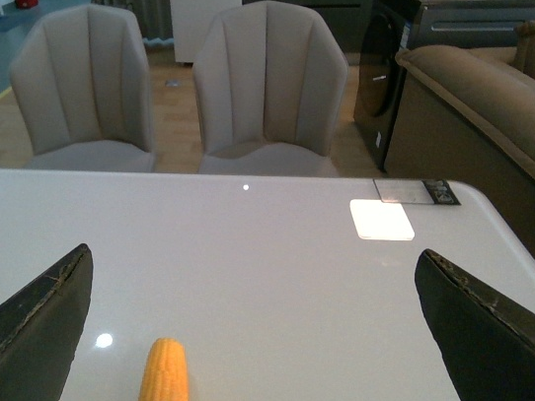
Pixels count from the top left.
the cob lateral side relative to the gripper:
left
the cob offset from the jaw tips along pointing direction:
6.2 in
